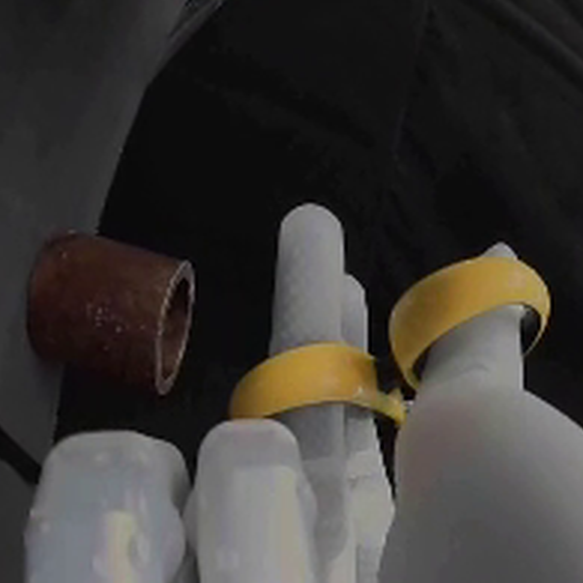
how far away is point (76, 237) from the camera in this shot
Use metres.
0.304
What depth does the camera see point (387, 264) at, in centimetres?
71.5
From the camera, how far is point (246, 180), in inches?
27.7
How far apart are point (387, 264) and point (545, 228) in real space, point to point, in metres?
0.394
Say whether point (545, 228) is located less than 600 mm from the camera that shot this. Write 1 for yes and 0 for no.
0
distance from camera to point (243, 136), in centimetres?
71.5
